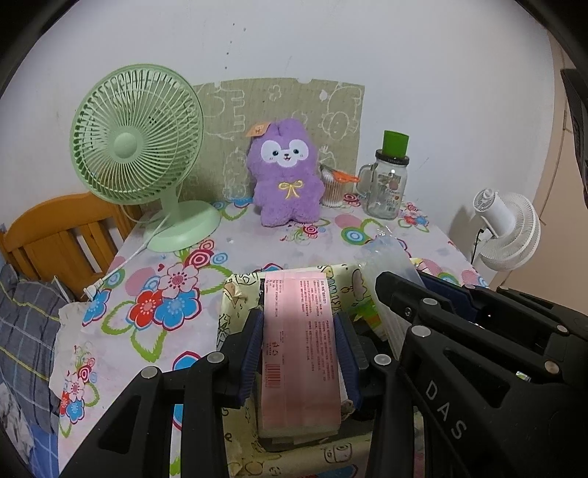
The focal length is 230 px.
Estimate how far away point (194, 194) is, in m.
0.497
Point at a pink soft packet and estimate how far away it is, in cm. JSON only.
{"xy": [301, 353], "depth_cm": 10.9}
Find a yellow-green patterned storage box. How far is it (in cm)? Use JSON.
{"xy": [235, 294], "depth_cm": 18.5}
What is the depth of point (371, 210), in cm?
46.2
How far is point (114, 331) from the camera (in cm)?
23.2
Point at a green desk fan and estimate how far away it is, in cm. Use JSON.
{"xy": [140, 147], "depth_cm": 21.5}
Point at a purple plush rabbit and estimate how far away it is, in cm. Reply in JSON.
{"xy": [285, 177], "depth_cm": 39.2}
